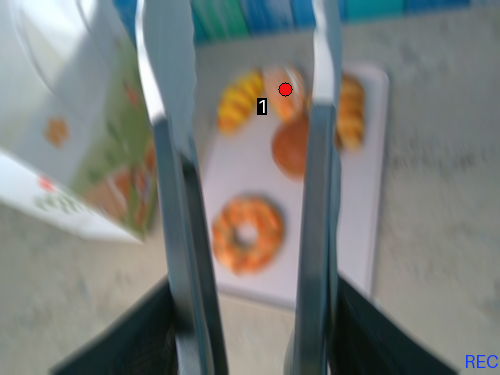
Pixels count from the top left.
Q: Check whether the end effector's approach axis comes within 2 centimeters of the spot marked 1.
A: no
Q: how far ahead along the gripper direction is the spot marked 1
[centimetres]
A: 40.7
